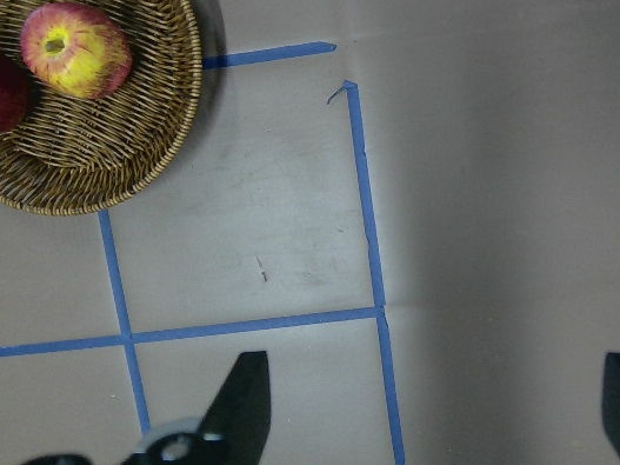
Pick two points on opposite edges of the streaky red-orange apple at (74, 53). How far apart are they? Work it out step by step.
True size ≈ 6.8 cm
Edges: (62, 92), (90, 6)
Apparent size = √((90 − 62)² + (92 − 6)²) = 90 px
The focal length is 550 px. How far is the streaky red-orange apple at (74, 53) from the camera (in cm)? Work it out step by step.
Depth = focal length × true size ÷ apparent size = 550 × 6.8 ÷ 90 = 41.6 cm
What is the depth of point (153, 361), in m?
0.501
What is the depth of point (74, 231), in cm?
48.7
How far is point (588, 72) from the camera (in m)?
0.449
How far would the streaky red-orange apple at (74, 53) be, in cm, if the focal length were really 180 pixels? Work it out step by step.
Depth = focal length × true size ÷ apparent size = 180 × 6.8 ÷ 90 = 13.6 cm
